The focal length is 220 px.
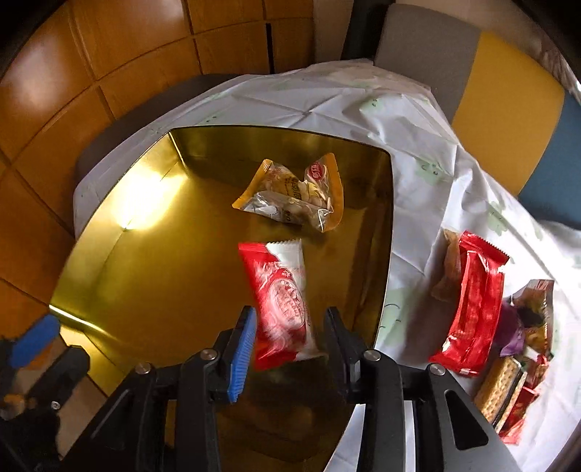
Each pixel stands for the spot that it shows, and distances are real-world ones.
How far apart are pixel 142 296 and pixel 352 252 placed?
19.8 centimetres

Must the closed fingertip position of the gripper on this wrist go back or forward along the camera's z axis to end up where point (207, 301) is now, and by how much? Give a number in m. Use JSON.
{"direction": "forward", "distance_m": 0.044}

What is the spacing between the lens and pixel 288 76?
0.440 metres

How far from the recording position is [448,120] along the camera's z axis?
1.774 ft

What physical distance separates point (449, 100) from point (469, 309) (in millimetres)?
813

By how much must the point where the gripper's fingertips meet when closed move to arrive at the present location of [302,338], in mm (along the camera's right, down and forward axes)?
(7, 17, 4)

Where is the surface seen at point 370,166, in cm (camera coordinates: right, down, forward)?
(8.1, -8.6, 19.9)

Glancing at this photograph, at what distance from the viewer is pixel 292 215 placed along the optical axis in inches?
7.26

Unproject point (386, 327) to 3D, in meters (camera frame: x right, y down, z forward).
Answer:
(0.076, 0.057, 0.156)

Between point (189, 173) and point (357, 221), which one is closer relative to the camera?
point (357, 221)

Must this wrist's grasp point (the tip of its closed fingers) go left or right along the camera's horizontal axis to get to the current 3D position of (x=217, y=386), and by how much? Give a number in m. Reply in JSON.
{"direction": "left", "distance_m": 0.025}

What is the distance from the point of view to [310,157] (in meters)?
0.219

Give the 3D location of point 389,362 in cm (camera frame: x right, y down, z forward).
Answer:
(3.8, 4.0, 7.0)

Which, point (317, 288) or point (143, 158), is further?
point (143, 158)

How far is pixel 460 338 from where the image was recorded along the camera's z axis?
127 mm

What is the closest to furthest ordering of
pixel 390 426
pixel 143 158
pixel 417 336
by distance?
pixel 390 426
pixel 417 336
pixel 143 158

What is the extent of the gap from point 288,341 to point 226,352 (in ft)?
0.189

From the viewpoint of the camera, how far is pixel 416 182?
0.225 metres

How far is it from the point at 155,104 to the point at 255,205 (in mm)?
580

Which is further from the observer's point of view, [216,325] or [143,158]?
[143,158]

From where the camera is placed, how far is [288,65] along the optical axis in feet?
2.851

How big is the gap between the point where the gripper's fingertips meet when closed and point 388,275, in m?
0.062

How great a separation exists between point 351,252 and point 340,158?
0.316ft

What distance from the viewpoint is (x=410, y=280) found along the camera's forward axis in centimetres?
17.0

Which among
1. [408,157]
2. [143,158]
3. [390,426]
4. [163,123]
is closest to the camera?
[390,426]

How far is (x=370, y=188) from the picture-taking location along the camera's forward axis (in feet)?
0.702

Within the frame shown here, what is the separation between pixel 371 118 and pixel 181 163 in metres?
0.292
